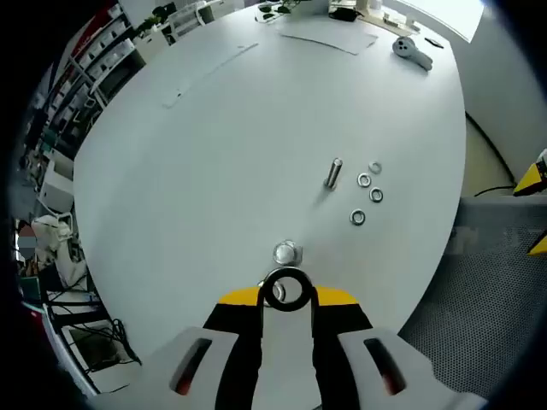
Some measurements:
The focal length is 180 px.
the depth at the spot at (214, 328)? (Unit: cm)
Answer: About 6.0 centimeters
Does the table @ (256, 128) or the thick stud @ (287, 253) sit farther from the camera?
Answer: The table
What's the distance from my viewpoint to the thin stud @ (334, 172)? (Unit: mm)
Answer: About 176 millimeters
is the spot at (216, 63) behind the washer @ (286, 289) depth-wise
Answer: Yes
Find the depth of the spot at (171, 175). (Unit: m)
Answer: About 0.248 meters
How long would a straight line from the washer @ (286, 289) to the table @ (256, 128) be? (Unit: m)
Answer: About 0.227 meters
